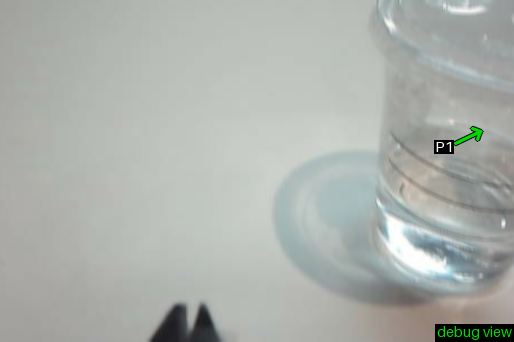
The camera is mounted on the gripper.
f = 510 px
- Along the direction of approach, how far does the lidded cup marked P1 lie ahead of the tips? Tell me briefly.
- 84 millimeters or so.
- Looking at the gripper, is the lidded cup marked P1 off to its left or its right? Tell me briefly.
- right
